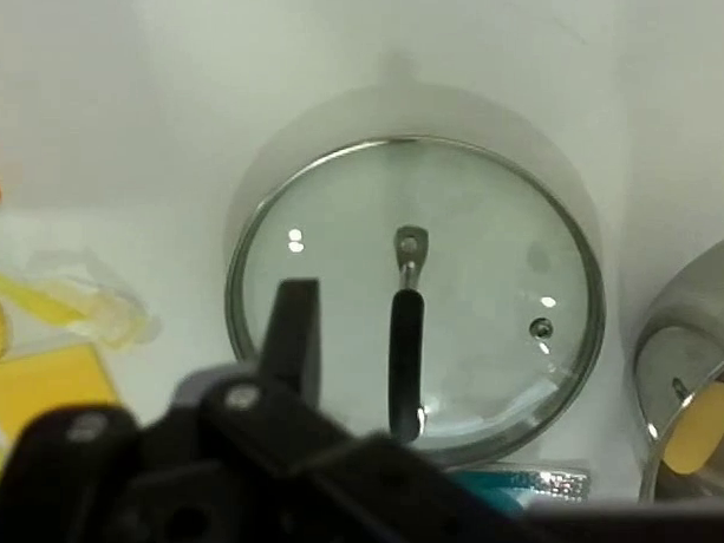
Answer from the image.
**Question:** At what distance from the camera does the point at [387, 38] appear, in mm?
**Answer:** The point at [387, 38] sits about 349 mm away.

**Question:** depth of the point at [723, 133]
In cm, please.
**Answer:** It's 35.2 cm away.

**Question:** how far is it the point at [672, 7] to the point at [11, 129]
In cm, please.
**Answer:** Roughly 28.4 cm.

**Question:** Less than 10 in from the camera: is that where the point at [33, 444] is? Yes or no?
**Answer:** yes

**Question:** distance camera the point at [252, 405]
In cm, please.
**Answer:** The depth is 11.5 cm.

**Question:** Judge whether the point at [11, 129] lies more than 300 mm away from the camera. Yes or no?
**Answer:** yes

